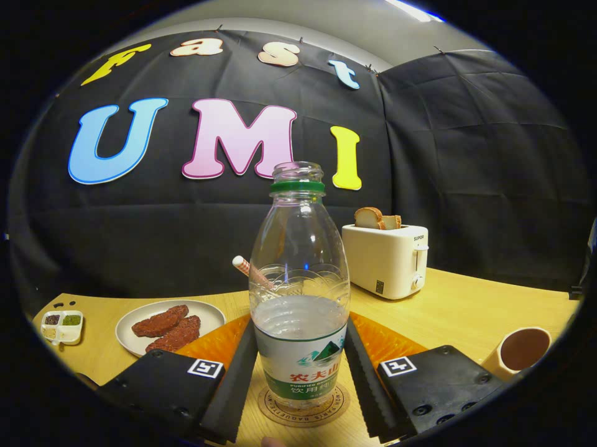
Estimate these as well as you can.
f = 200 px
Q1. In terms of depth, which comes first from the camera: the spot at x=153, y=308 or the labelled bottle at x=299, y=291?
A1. labelled bottle at x=299, y=291

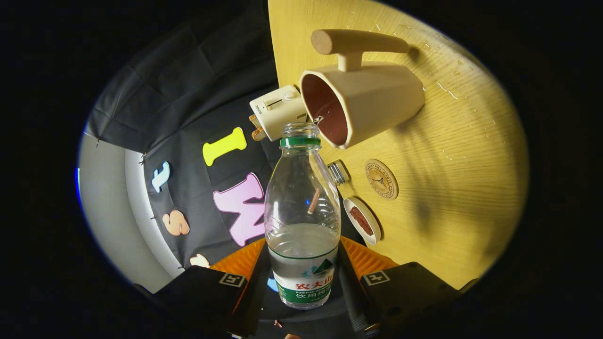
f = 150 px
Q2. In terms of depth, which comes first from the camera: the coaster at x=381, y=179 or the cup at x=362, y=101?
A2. cup

